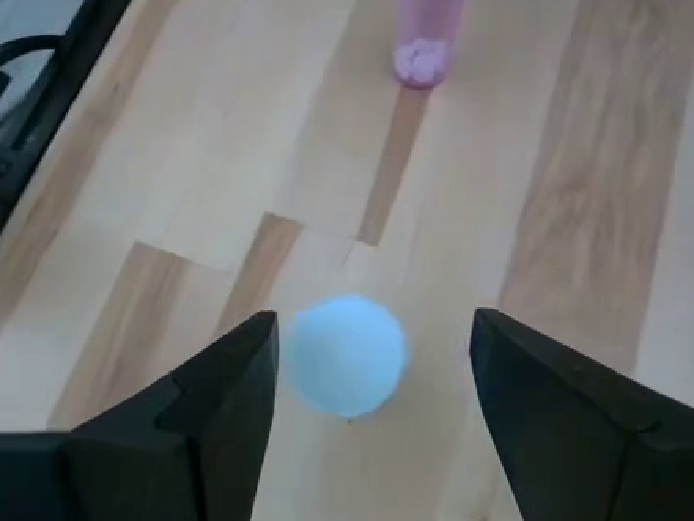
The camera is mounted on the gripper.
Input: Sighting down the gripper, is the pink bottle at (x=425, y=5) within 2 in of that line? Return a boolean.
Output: False
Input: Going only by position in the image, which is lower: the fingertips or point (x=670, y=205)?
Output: The fingertips
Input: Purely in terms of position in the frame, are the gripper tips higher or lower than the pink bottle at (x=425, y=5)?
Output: Lower
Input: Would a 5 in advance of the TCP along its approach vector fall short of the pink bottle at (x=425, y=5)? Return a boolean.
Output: False
